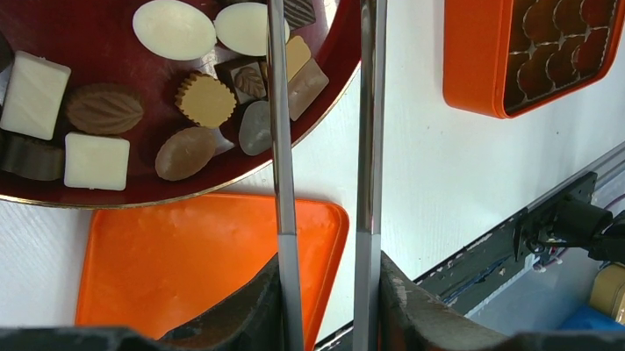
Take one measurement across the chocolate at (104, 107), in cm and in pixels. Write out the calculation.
Physical span ≈ 2.5 cm
Edge pixels: (104, 83), (104, 134)
Span in the image = 134 - 83 = 51 px
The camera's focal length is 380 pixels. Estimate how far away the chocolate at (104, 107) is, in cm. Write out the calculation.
Depth = focal length × physical span / span in the image = 380 × 2.5 / 51 = 18.6 cm
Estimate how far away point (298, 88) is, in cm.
23.7
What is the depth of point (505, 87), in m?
0.29
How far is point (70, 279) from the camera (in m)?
0.22
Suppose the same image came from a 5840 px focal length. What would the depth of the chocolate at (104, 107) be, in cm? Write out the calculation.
Depth = focal length × physical span / span in the image = 5840 × 2.5 / 51 = 286.3 cm
